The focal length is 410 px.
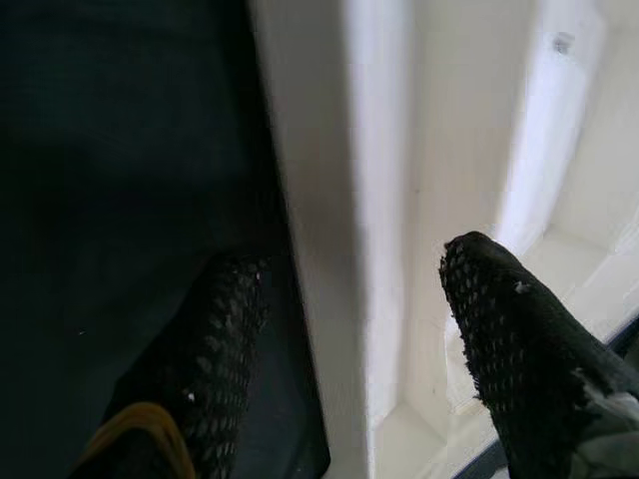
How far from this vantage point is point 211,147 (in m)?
0.10

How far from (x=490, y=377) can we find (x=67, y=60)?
10.4 centimetres

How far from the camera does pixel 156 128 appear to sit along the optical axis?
0.323 ft

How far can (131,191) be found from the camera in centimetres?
10.1

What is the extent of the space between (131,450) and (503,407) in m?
0.06

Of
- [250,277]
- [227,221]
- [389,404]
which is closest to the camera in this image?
[250,277]

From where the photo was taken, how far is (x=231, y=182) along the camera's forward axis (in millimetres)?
111

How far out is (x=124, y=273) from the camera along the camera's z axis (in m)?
0.11

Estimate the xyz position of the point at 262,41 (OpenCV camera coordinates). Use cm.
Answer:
(-1.5, -4.7, 9.6)

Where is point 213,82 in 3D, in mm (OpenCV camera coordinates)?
(-27, -39, 100)

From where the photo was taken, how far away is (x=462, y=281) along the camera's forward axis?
0.283 feet

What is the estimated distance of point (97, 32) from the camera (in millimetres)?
84

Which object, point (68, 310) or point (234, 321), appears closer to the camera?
point (234, 321)

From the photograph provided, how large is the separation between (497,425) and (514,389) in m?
0.01

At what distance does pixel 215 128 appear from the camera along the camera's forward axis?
10.3cm

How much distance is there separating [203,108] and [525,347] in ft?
0.29

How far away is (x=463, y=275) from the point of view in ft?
0.28

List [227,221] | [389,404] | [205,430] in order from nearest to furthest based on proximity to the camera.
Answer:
1. [205,430]
2. [227,221]
3. [389,404]

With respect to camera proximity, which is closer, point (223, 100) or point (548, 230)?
point (223, 100)

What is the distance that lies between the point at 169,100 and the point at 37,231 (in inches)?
1.69

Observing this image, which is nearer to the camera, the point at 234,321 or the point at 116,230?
the point at 234,321

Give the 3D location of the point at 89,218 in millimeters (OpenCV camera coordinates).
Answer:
(-57, -5, 98)
